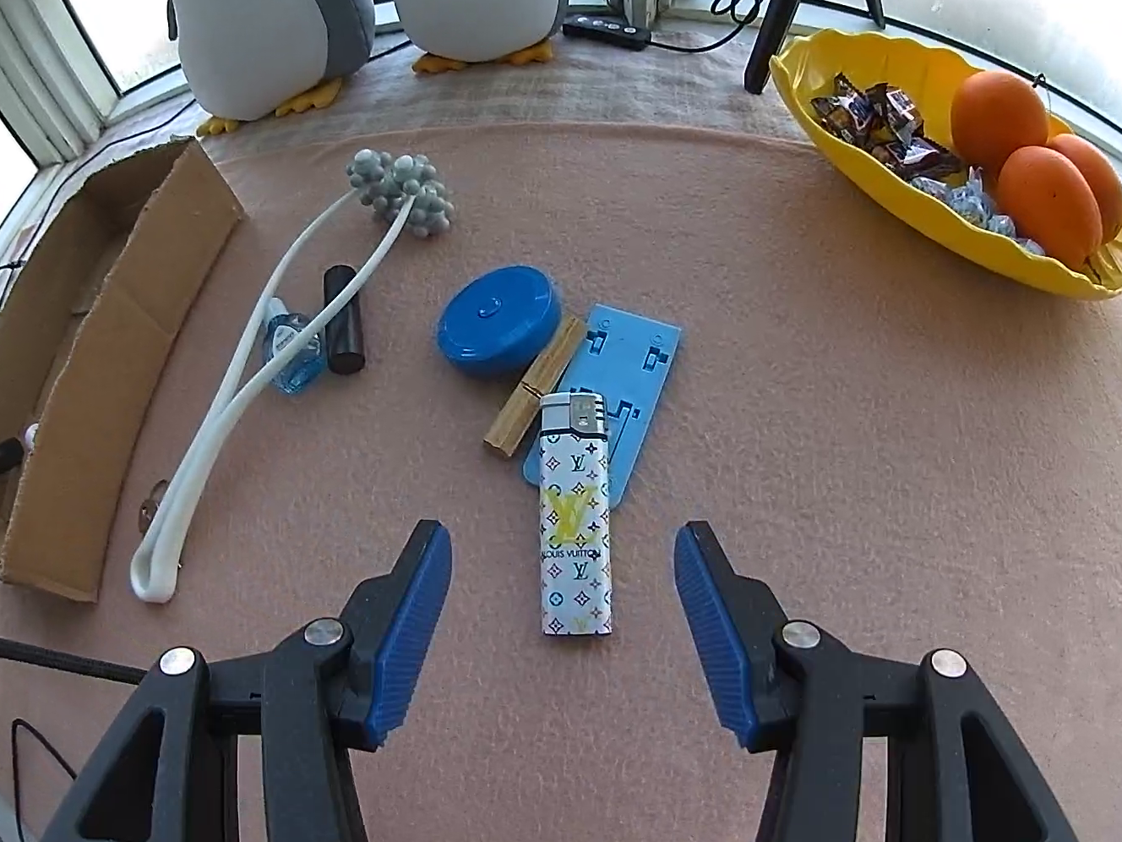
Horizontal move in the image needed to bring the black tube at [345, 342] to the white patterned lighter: right.
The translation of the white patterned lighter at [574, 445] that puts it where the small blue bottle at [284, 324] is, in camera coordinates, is 12.9 cm left, 4.9 cm up and 3.7 cm forward.
